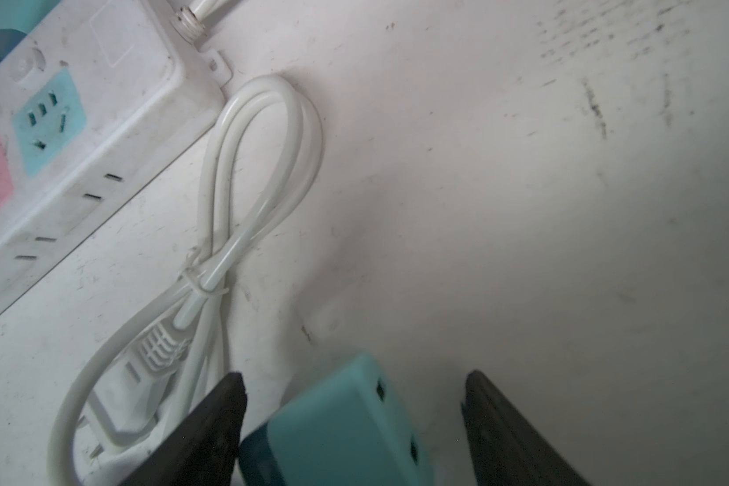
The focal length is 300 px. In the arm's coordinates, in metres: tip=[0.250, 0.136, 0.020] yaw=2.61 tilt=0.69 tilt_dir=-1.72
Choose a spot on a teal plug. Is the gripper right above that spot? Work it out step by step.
Teal plug: pixel (345, 429)
Spot straight below the gripper: (351, 386)
Gap right in the image ≈ 0.001 m
Gap up in the image ≈ -0.006 m
Image right, in the arm's axes = (cos(yaw), sin(yaw)) = (cos(2.61), sin(2.61)) = (-0.862, 0.507)
Image up, in the arm's axes = (-sin(yaw), cos(yaw)) = (-0.507, -0.862)
Move = gap right × image right + gap up × image up = 0.001 × (-0.862, 0.507) + (-0.006) × (-0.507, -0.862) = (0.002, 0.006) m
New position = tip + move = (0.250, 0.136) + (0.002, 0.006) = (0.252, 0.142) m
Length of the move = √(0.002² + 0.006²) = 0.006 m
Lined up (within 0.02 m)? 0.006 < 0.02, so yes
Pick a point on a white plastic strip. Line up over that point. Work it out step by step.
White plastic strip: pixel (134, 94)
Spot straight below the gripper: (351, 386)
Gap right in the image ≈ -0.080 m
Gap up in the image ≈ 0.097 m
Image right, in the arm's axes = (cos(yaw), sin(yaw)) = (cos(2.61), sin(2.61)) = (-0.862, 0.507)
Image up, in the arm's axes = (-sin(yaw), cos(yaw)) = (-0.507, -0.862)
Move = gap right × image right + gap up × image up = -0.080 × (-0.862, 0.507) + 0.097 × (-0.507, -0.862) = (0.020, -0.124) m
New position = tip + move = (0.250, 0.136) + (0.020, -0.124) = (0.270, 0.012) m
Length of the move = √(0.020² + (-0.124)²) = 0.126 m
Lined up to begin with (within 0.02 m)? 0.126 ≥ 0.02, so no
